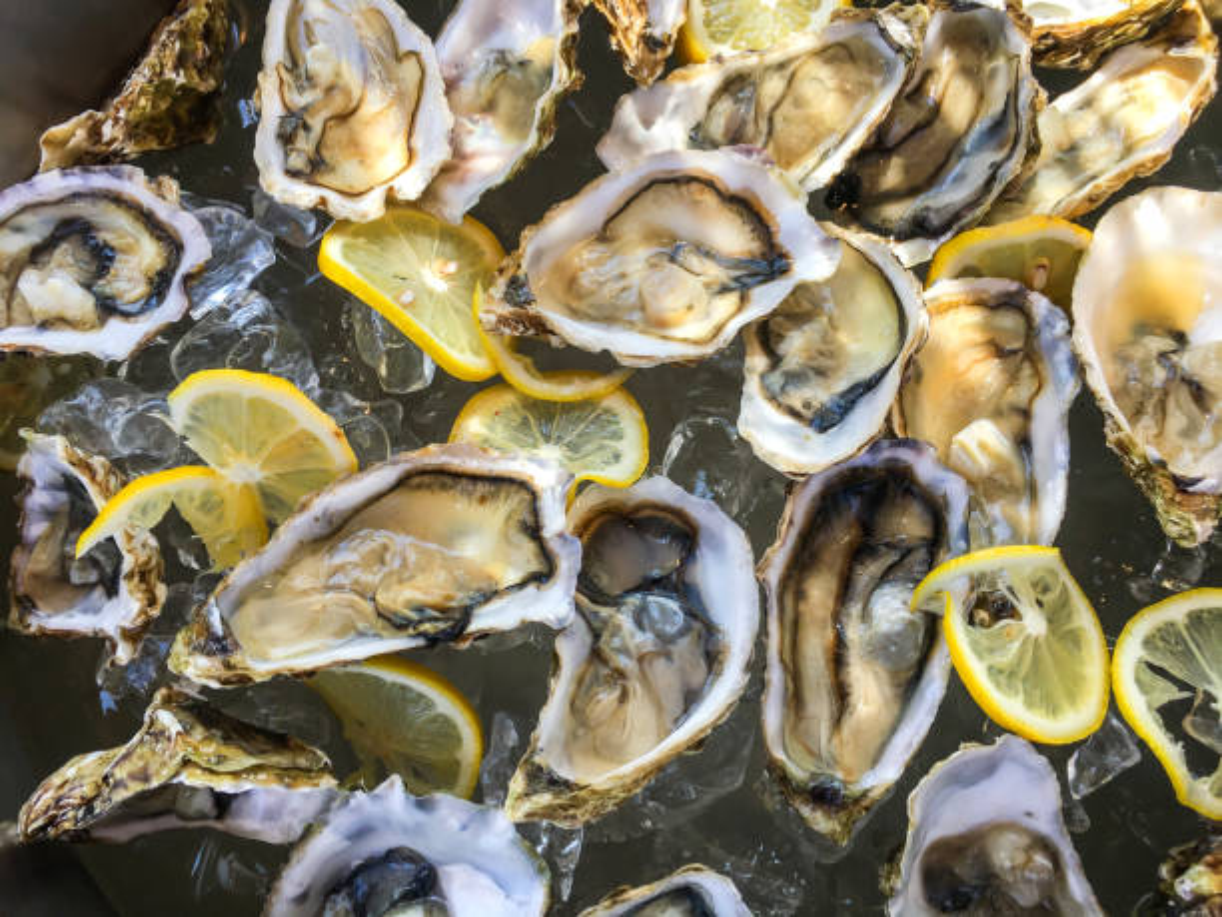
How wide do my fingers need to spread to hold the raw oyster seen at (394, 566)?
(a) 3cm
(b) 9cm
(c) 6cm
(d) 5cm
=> (d)
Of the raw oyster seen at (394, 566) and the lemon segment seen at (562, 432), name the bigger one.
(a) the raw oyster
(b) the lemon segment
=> (a)
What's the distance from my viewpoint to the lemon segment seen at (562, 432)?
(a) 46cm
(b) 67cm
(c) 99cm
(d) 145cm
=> (a)
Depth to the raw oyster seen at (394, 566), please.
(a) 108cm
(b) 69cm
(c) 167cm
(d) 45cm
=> (d)
